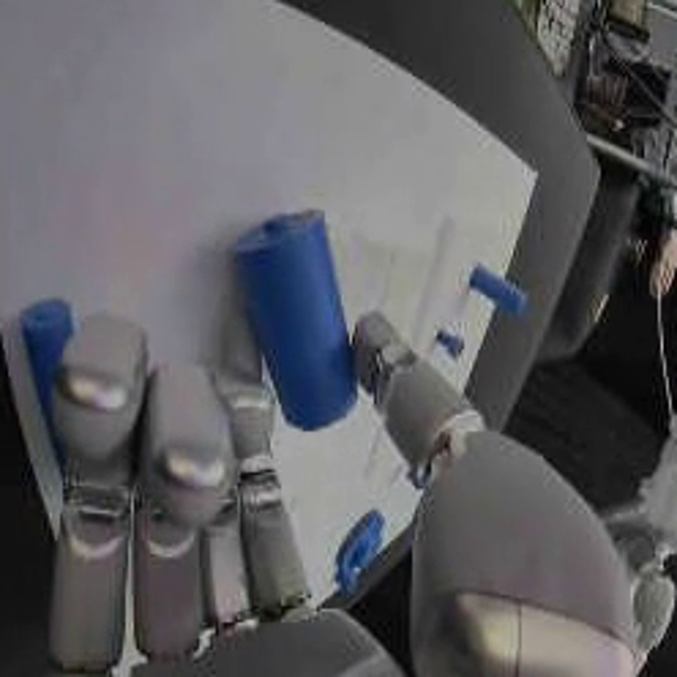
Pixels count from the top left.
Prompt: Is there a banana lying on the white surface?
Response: No, there isn't.

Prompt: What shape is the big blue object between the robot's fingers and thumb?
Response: It is a cylinder.

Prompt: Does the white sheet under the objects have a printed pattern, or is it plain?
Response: It looks plain.

Prompt: Find which of the point at (520, 162) and the point at (435, 17) lies farther from the camera. Answer in a sentence.
Response: Given the point at (520, 162) and the point at (435, 17), the farther one from the lens is the point at (520, 162).

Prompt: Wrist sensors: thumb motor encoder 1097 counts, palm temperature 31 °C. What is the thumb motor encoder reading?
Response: 1097 counts.

